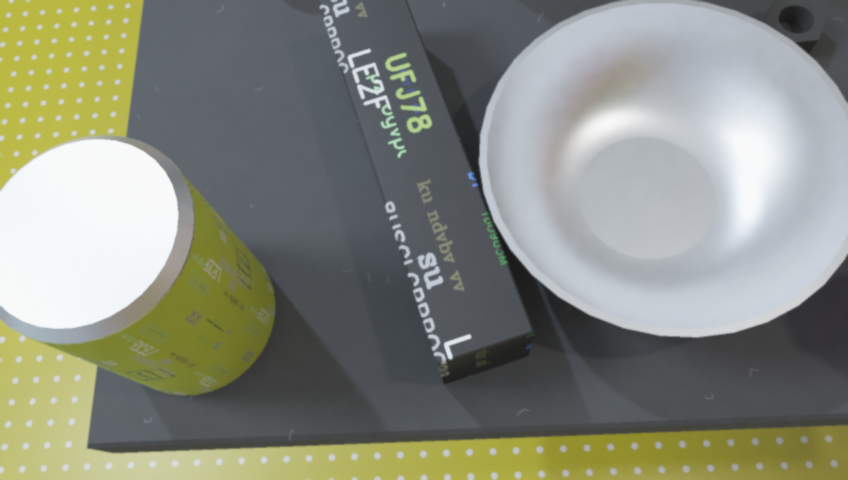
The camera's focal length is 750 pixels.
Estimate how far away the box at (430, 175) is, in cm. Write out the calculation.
Real size: about 3.8 cm
Edge pixels: (381, 192), (469, 163)
Size in the image = sqrt((469 - 381)^2 + (192 - 163)^2) = 93 px
Distance from the camera = focal length * real size / size in the image = 750 * 3.8 / 93 = 30.6 cm
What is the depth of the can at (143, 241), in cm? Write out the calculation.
Real size: about 7.4 cm
Edge pixels: (94, 364), (175, 165)
Size in the image = sqrt((175 - 94)^2 + (364 - 165)^2) = 215 px
Distance from the camera = focal length * real size / size in the image = 750 * 7.4 / 215 = 25.8 cm
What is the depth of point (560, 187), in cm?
35.1
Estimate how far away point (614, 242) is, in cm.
34.0
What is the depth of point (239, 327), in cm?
30.1
